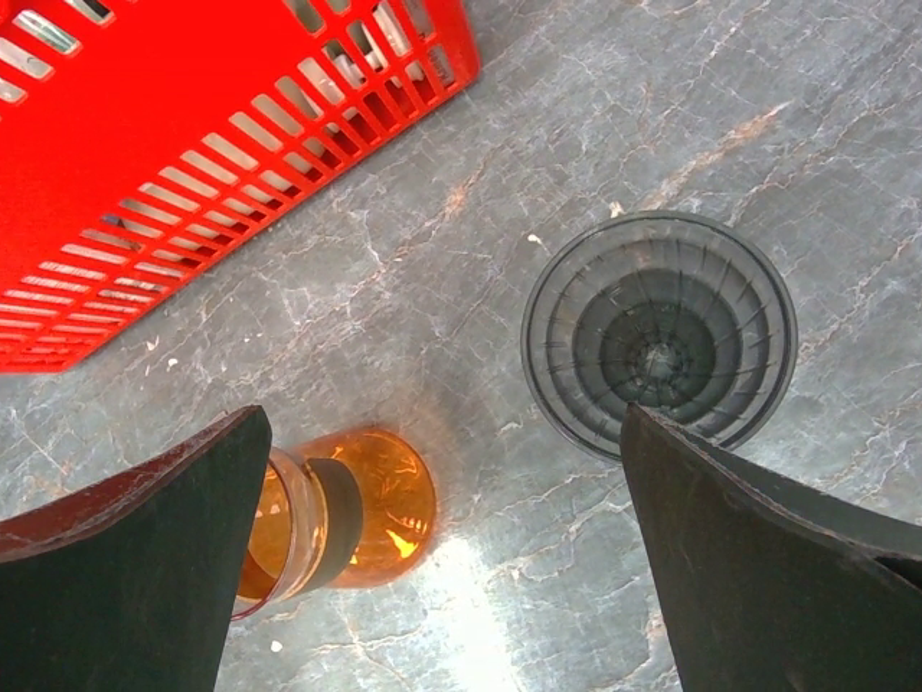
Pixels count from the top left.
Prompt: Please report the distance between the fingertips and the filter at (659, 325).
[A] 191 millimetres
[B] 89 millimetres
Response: A

